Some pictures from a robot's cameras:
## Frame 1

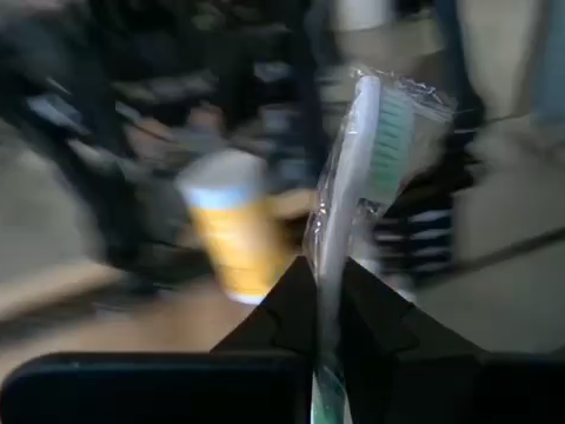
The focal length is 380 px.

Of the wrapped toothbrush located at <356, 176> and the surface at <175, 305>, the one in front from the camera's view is the wrapped toothbrush located at <356, 176>.
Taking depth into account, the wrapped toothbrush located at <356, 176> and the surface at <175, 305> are 0.619 m apart.
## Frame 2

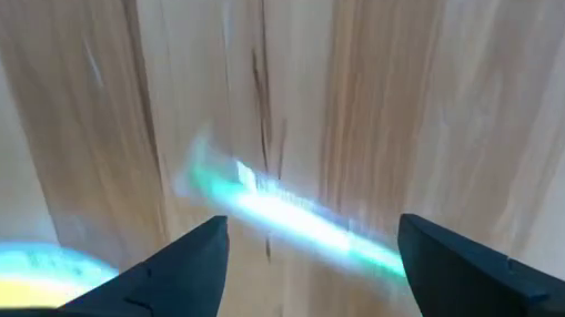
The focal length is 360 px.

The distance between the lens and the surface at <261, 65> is 0.100 m.
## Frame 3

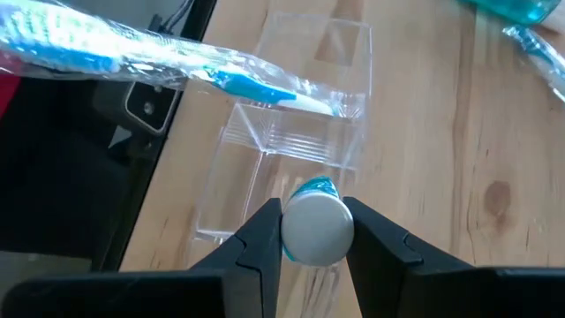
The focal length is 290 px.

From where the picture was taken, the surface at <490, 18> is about 0.236 m away.
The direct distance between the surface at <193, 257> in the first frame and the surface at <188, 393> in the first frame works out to 0.694 m.
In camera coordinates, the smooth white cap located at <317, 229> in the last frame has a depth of 0.080 m.
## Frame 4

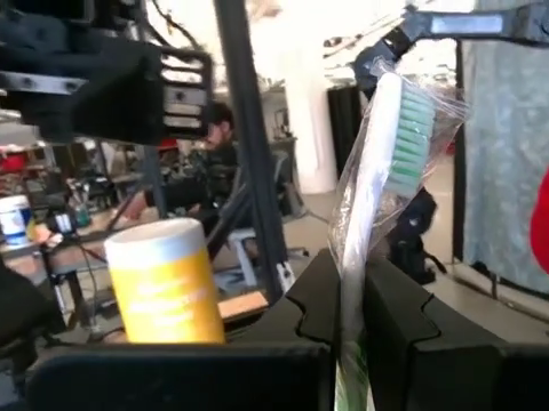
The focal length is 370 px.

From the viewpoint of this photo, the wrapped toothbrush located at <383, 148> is 0.090 m away.
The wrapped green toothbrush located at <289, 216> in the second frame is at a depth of 0.120 m.
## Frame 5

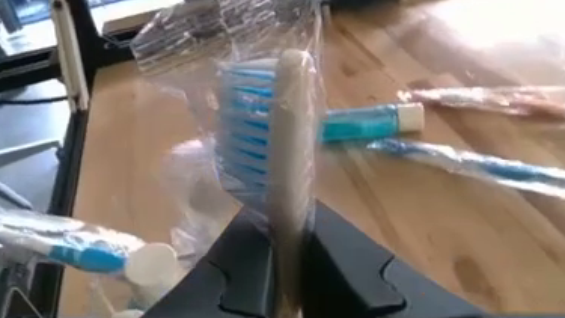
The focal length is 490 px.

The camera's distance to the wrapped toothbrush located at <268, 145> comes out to 0.086 m.
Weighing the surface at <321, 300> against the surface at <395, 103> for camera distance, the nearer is the surface at <321, 300>.
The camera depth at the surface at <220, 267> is 0.071 m.
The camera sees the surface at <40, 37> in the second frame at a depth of 0.096 m.
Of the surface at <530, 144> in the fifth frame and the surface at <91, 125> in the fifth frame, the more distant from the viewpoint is the surface at <91, 125> in the fifth frame.
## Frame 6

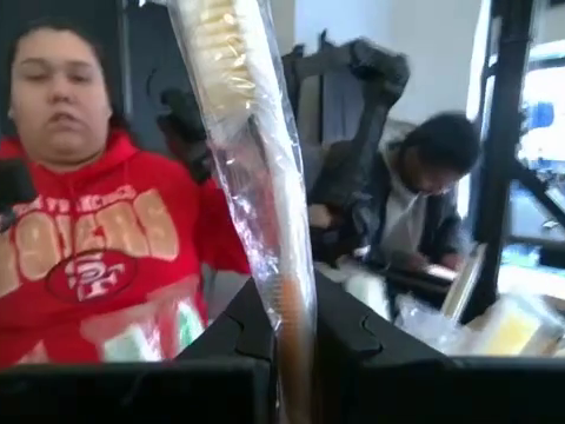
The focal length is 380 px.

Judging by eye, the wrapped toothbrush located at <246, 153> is 0.078 m from the camera.
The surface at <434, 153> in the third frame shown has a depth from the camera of 0.208 m.
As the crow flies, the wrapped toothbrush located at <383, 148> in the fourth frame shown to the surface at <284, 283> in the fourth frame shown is 0.479 m.
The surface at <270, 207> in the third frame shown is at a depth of 0.094 m.
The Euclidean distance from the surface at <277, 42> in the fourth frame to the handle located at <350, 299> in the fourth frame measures 4.637 m.
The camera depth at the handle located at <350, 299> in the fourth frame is 0.086 m.
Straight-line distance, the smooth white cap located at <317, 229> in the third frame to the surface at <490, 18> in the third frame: 0.262 m.
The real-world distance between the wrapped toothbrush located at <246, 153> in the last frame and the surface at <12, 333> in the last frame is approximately 0.541 m.
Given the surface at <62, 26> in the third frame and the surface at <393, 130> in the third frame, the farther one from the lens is the surface at <393, 130> in the third frame.
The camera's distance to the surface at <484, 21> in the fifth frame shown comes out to 0.558 m.
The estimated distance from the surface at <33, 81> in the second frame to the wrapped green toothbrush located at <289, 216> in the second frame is 0.086 m.
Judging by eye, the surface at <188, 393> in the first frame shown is 0.035 m from the camera.
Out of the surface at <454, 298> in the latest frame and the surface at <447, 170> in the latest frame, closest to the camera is the surface at <454, 298> in the latest frame.
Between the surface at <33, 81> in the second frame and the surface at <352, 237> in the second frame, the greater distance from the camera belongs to the surface at <352, 237> in the second frame.
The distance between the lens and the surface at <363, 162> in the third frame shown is 0.210 m.
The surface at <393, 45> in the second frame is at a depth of 0.097 m.
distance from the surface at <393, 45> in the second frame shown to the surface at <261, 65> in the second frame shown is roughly 0.036 m
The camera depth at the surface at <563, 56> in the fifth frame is 0.474 m.
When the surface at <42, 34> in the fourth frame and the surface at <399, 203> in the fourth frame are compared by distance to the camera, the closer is the surface at <399, 203> in the fourth frame.
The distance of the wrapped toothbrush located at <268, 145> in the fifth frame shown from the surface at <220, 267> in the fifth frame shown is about 0.024 m.
